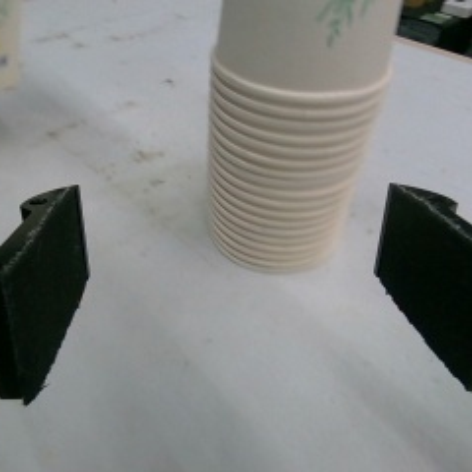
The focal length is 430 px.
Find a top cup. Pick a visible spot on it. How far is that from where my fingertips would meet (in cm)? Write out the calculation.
Where the fingertips would meet: pixel (232, 260), depth ≈ 11.2 cm
Top cup: pixel (301, 44), depth ≈ 14.0 cm
Forward = object depth - fingertip depth = 14.0 - 11.2 = 2.8 cm
Right of the fingertips ≈ 2.5 cm
Down from the fingertips ≈ -6.9 cm
Distance = sqrt(forward^2 + right^2 + down^2) = sqrt(2.8^2 + 2.5^2 + (-6.9)^2) = 7.9 cm
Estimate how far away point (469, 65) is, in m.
0.400
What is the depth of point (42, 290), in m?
0.084
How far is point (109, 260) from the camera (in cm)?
21.9
